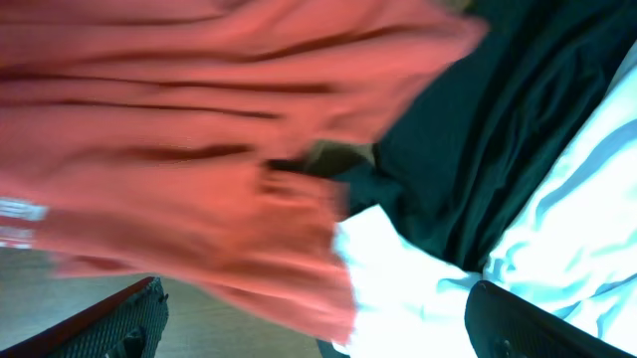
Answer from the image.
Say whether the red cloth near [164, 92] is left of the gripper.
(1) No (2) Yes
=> 2
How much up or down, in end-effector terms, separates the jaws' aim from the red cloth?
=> 1.7 cm up.
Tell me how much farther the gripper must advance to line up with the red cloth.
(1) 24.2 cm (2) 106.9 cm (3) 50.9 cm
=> 1
